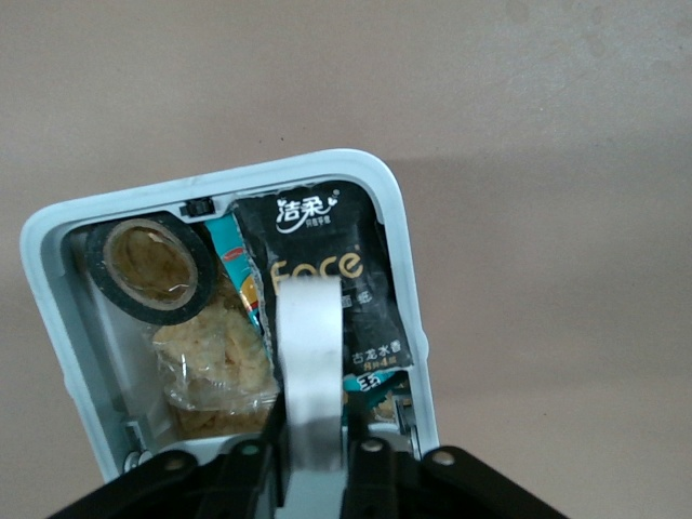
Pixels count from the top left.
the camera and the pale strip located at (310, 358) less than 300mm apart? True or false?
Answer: true
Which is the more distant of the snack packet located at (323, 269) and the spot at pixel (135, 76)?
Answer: It's the spot at pixel (135, 76).
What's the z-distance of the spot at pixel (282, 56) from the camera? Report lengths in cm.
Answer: The camera is 24.9cm from the spot at pixel (282, 56).
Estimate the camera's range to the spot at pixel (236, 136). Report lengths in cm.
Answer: The spot at pixel (236, 136) sits about 26.2cm away.
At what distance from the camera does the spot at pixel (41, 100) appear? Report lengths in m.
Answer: The depth is 0.268m.
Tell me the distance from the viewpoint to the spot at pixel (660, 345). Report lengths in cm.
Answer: I'd say 26.6cm.
